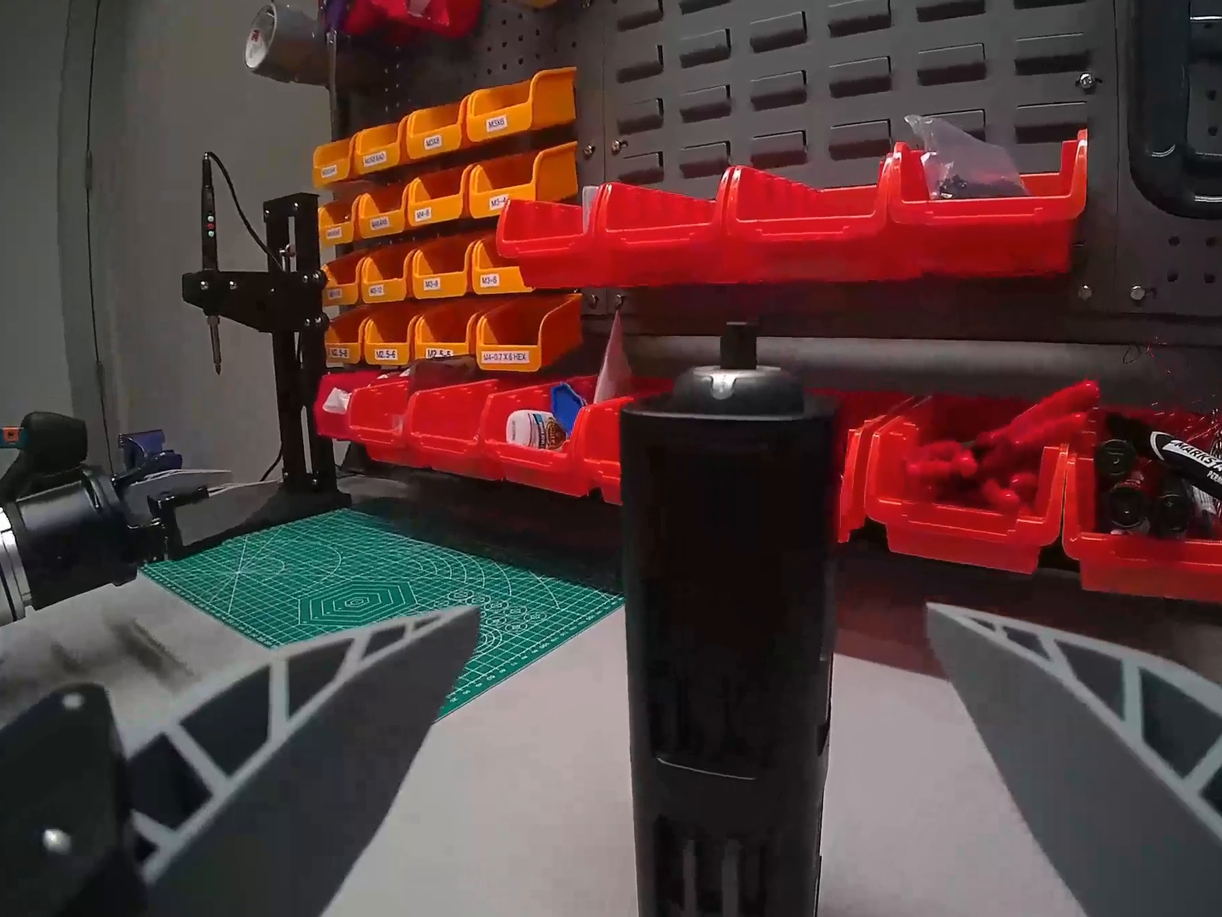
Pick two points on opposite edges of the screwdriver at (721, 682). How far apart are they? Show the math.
Physical size ≈ 5.6 cm
Edge pixels: (627, 682), (832, 682)
Size in the image = 832 - 627 = 205 px
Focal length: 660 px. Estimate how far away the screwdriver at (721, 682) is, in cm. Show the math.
Distance from the camera = focal length × physical size / size in the image = 660 × 5.6 / 205 = 18.0 cm
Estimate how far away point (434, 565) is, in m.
0.588
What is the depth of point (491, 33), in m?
0.705
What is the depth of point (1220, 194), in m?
0.313
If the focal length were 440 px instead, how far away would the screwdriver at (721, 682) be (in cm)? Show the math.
Distance from the camera = focal length × physical size / size in the image = 440 × 5.6 / 205 = 12.0 cm
